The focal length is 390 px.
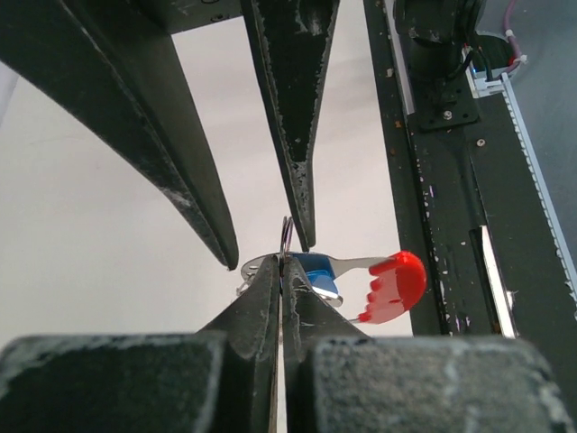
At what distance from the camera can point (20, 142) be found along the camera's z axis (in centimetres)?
70.6

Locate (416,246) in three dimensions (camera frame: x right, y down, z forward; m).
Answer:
(0.147, 0.035, 0.443)

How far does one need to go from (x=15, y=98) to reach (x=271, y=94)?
0.898 metres

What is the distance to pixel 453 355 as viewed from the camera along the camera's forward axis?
0.108 ft

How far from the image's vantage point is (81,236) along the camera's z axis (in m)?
0.573

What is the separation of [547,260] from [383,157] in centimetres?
21.4

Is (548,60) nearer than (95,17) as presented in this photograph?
No

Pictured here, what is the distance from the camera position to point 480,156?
45.6cm

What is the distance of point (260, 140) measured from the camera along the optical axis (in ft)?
1.836

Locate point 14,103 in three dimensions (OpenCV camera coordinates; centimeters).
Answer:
(-54.5, -22.5, 76.1)

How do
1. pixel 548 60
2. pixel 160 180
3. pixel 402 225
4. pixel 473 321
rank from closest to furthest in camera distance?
pixel 160 180 < pixel 473 321 < pixel 402 225 < pixel 548 60

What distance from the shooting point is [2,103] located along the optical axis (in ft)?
2.496

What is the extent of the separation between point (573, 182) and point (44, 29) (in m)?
0.497

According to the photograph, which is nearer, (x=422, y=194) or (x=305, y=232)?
(x=305, y=232)

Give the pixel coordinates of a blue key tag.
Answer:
(318,271)

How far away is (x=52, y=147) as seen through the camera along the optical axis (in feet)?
2.218

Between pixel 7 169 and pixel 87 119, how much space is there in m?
0.762

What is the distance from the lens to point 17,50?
65mm
